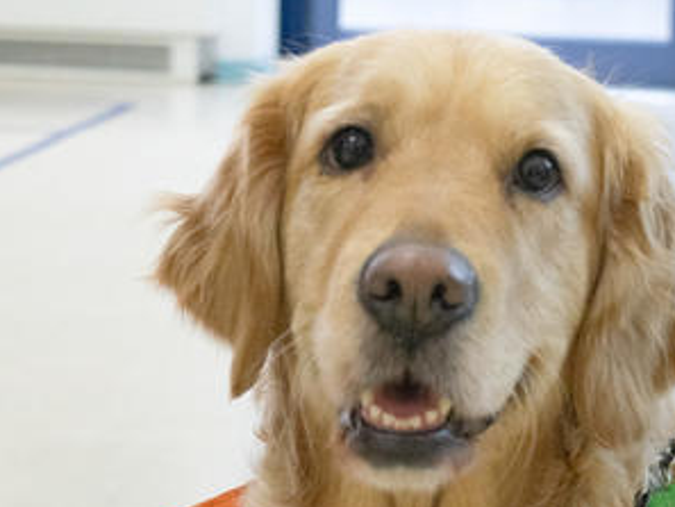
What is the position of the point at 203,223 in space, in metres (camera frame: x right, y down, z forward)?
(-0.11, -0.02, 1.35)

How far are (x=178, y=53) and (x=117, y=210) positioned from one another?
36 cm

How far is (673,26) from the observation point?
1725mm

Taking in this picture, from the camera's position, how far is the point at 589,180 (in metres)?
1.27

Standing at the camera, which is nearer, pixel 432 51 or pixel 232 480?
pixel 432 51

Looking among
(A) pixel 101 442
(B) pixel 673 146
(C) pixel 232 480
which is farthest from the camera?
(A) pixel 101 442

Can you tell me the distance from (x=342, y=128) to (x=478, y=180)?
0.39 feet

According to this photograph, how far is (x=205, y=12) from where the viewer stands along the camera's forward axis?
2747mm

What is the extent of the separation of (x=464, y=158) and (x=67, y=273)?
2.48 meters

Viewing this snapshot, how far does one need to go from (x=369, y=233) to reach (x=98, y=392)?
1.65 m

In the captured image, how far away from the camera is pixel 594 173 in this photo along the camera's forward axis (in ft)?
4.20

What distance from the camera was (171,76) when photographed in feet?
10.2

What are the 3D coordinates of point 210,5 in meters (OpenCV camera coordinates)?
(-0.20, -0.40, 2.62)

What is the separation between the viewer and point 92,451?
7.52 feet

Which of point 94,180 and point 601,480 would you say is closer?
point 601,480

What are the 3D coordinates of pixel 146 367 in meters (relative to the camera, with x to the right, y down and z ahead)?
(-0.33, 0.20, 2.81)

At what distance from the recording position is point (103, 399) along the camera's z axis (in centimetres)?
273

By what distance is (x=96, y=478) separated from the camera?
209 centimetres

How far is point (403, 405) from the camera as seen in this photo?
1149mm

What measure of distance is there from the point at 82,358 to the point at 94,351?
0.02 meters

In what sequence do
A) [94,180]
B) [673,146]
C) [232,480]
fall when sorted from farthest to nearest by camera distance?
[94,180] > [232,480] > [673,146]

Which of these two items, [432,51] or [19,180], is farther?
[19,180]

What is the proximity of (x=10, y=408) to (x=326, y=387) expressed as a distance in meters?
1.35
